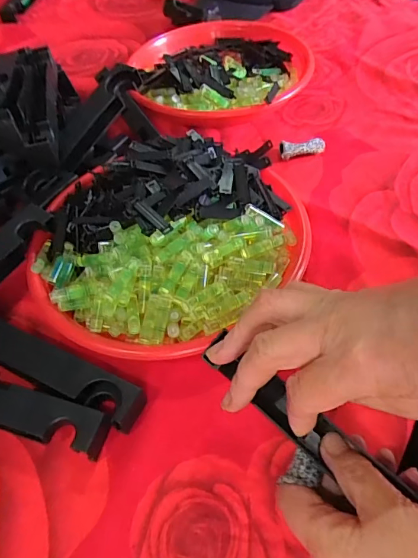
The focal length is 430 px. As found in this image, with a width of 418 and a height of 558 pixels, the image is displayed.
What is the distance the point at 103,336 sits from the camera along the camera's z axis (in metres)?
0.349

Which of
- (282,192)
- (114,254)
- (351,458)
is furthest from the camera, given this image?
(282,192)

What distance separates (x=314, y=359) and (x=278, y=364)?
0.019 metres

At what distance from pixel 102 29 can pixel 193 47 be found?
18.6 cm

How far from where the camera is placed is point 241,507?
285 millimetres

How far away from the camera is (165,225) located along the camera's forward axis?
1.179ft

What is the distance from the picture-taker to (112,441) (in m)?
0.319

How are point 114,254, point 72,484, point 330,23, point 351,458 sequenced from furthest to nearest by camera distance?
point 330,23, point 114,254, point 72,484, point 351,458

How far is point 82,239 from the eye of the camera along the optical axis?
37.7 centimetres

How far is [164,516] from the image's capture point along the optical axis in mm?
287

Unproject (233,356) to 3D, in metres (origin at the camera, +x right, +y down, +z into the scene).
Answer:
(0.015, 0.047, 0.263)

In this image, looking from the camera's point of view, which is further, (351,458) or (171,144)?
(171,144)

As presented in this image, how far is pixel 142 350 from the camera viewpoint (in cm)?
33.2

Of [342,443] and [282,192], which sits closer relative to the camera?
[342,443]

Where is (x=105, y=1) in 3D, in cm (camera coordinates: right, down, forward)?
(-18.7, -50.3, 78.7)

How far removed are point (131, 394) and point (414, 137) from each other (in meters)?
0.432

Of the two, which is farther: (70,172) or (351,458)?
(70,172)

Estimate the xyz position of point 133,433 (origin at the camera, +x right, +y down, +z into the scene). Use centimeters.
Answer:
(-5.6, 11.5, 32.2)

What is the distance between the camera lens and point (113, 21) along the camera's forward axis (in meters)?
0.741

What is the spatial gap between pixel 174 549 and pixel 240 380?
4.88 inches

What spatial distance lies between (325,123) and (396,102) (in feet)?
0.335

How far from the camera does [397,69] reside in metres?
0.602

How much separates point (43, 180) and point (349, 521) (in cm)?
41.3
